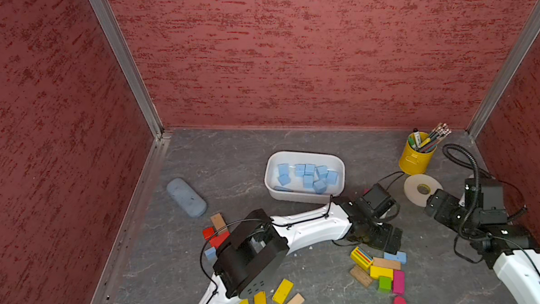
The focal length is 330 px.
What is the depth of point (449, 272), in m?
0.91
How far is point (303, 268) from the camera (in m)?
0.91
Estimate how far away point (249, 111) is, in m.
1.19
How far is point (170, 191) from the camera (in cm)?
104.3
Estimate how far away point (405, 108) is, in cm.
118.5
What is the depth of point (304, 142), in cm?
120.2
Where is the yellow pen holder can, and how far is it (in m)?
(416, 156), 1.031 m
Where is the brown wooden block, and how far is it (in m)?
(363, 275), 0.880 m
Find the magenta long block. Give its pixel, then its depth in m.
(398, 276), 0.881 m
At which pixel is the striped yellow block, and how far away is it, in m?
(363, 259), 0.894 m
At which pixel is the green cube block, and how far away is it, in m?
(384, 282), 0.851 m
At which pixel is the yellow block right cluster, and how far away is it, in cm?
(374, 272), 88.6 cm
